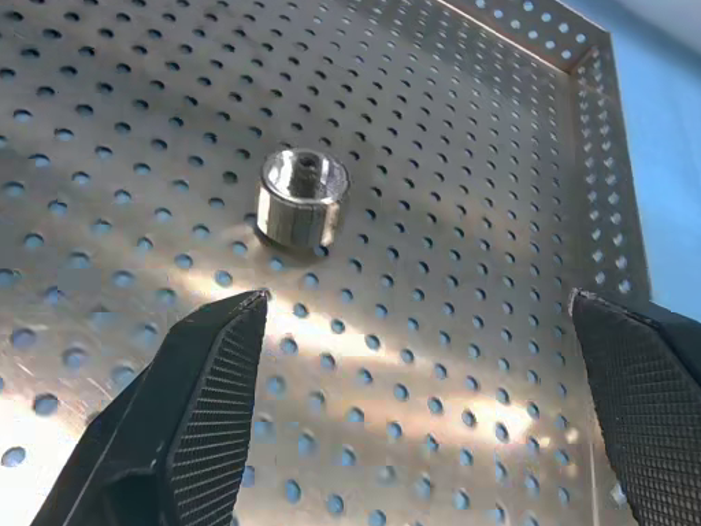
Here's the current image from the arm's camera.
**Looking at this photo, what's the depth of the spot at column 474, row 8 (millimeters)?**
389 mm.

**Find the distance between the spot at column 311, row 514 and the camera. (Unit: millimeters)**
176 mm.

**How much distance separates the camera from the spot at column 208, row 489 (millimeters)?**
73 mm.

